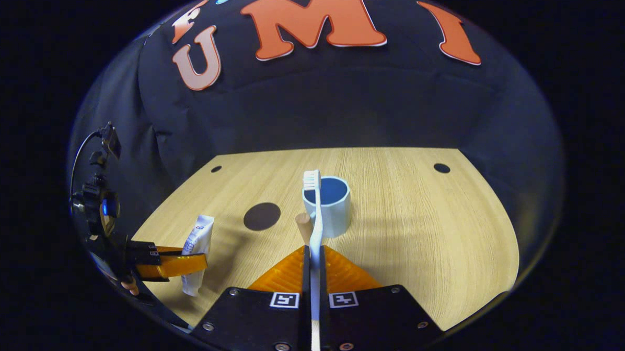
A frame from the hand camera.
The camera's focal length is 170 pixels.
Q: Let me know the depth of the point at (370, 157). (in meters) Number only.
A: 0.530
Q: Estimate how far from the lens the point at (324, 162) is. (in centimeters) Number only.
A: 55.1
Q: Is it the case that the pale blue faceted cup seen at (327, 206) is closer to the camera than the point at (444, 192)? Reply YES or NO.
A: YES
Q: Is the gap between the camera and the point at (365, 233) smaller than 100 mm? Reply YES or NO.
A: NO
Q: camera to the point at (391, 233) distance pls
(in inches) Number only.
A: 11.1
